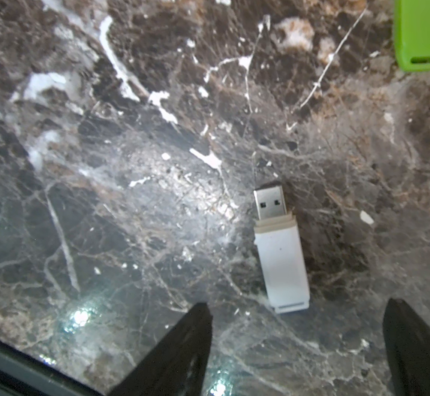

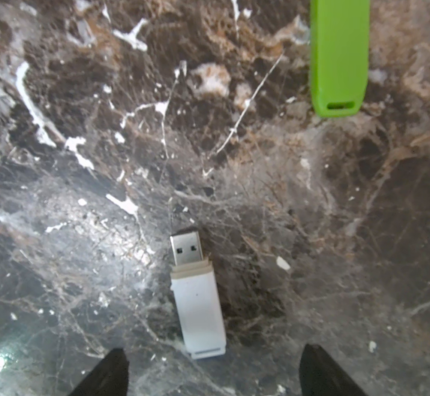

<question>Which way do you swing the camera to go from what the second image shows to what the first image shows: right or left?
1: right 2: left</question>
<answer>2</answer>
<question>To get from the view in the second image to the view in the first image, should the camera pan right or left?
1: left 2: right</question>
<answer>1</answer>
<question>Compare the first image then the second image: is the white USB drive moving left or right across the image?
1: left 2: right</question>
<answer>1</answer>
